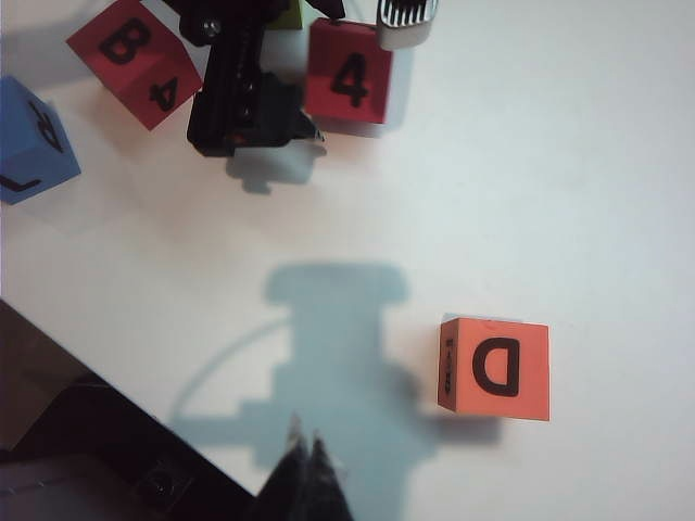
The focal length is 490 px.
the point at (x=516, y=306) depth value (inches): 12.9
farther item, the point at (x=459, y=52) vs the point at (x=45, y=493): point at (x=45, y=493)
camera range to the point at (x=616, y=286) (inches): 13.0
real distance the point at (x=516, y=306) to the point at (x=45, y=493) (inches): 19.6
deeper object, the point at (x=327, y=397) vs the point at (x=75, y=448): point at (x=75, y=448)
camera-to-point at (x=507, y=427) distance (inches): 12.3
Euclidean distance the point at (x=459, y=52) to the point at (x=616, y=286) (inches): 7.8
